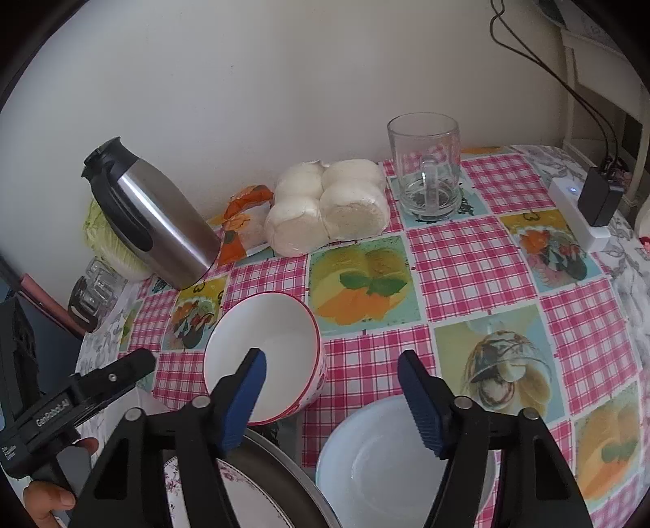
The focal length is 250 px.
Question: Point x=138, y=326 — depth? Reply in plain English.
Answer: I'd estimate 36.1cm.

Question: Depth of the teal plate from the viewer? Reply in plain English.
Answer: I don't see the teal plate anywhere in the frame.

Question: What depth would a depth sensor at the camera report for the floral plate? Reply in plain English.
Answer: It's roughly 15.1cm from the lens.

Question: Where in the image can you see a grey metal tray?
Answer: x=284, y=467

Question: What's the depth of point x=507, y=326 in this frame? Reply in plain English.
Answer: About 18.5cm.

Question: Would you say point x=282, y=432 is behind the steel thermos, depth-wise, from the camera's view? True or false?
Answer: False.

